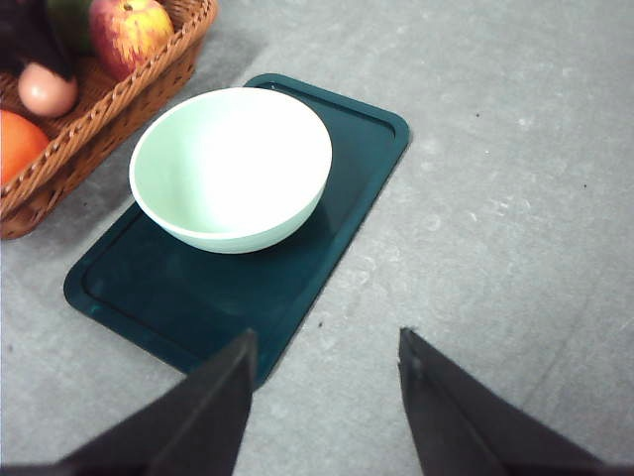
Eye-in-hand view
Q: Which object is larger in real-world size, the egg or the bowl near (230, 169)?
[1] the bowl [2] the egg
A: [1]
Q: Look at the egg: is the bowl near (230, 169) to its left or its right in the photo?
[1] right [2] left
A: [1]
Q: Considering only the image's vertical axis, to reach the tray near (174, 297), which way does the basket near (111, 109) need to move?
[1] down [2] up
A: [1]
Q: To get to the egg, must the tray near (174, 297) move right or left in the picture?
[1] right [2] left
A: [2]
